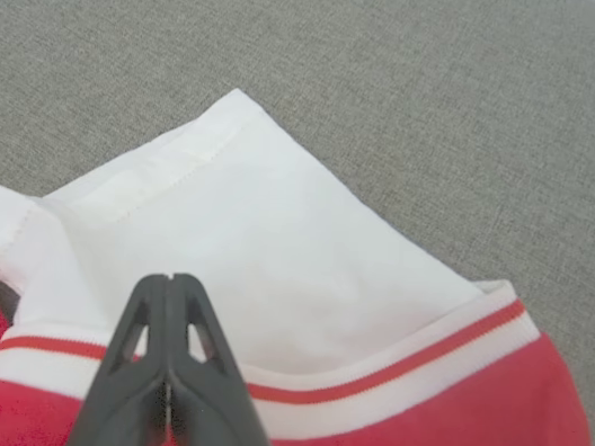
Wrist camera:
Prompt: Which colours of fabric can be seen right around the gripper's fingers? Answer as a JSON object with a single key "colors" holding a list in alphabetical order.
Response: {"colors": ["red", "white"]}

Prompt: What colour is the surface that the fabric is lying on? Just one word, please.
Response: Gray

Prompt: How far away does the spot at (299, 199) sit from the point where this was shot? A rough figure will do. Say it as you would aloud.
Response: Seven inches

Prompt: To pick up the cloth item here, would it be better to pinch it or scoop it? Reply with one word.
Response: Pinch

